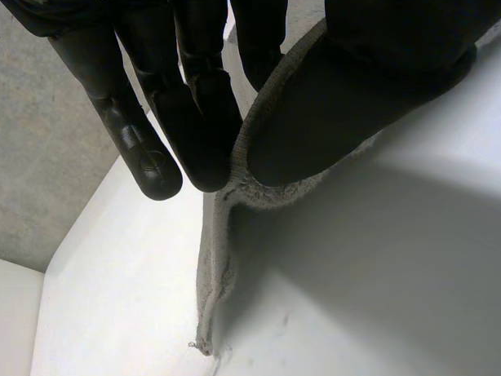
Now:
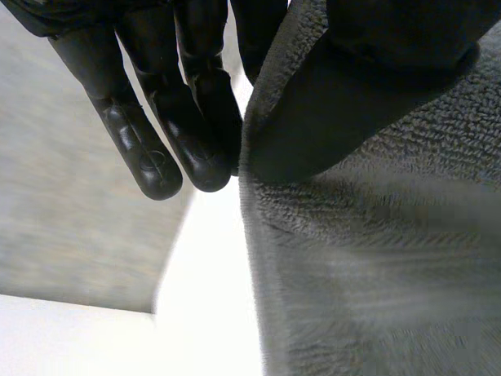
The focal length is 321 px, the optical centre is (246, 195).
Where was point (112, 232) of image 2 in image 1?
[14, 170]
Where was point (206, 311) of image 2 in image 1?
[81, 274]
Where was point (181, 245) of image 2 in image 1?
[91, 204]
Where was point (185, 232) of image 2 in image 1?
[100, 190]
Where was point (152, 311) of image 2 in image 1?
[44, 271]
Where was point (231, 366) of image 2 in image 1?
[76, 336]
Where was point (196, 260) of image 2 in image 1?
[96, 219]
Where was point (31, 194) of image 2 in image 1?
out of view
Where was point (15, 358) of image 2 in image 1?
out of view
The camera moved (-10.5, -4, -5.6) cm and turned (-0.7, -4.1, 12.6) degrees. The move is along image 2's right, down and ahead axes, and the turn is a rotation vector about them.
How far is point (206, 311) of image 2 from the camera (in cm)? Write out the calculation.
Match in image 1: (81, 274)
Lens distortion: small
With the camera's turn undone = (81, 274) rotated by (0.7, 4.1, -12.6) degrees = (129, 298)
Parallax in x = 129 - 206 = -77 px
Pixels from centre = 129 - 246 = -117 px
Depth = (focal length · move right - pixels from centre · move ahead) / parallax = (321 · (-10.5) - (-117) · (-5.6)) / (-77) = (-3370.5 - 655.2) / (-77) = -4025.7 / (-77) = 52.3 cm
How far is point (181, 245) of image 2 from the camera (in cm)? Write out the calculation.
Match in image 1: (91, 204)
Lens distortion: small
With the camera's turn undone = (91, 204) rotated by (0.7, 4.1, -12.6) degrees = (123, 230)
Parallax in x = 123 - 181 = -58 px
Pixels from centre = 123 - 246 = -123 px
Depth = (focal length · move right - pixels from centre · move ahead) / parallax = (321 · (-10.5) - (-123) · (-5.6)) / (-58) = (-3370.5 - 688.8) / (-58) = -4059.3 / (-58) = 70.0 cm
